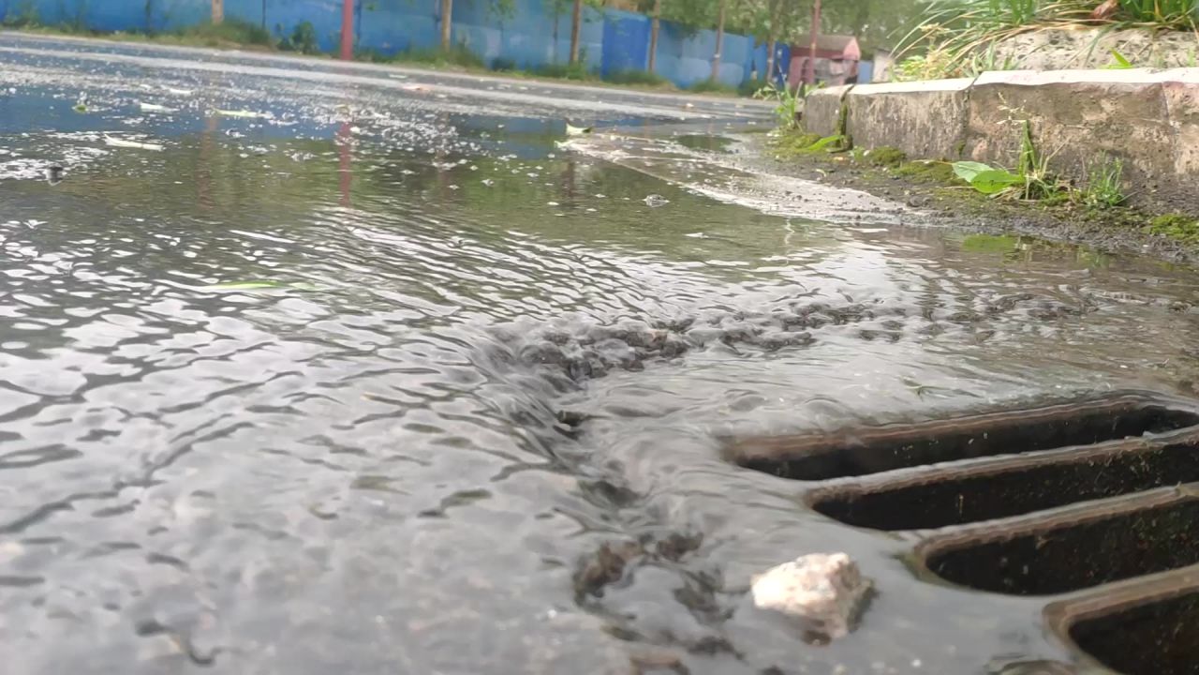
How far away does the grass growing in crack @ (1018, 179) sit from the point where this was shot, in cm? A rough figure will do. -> 219 cm
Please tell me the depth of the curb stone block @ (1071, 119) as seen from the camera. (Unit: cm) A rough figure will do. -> 211 cm
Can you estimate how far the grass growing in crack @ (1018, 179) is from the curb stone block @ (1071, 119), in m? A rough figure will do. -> 0.13 m
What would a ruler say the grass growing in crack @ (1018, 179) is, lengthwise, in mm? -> 175 mm
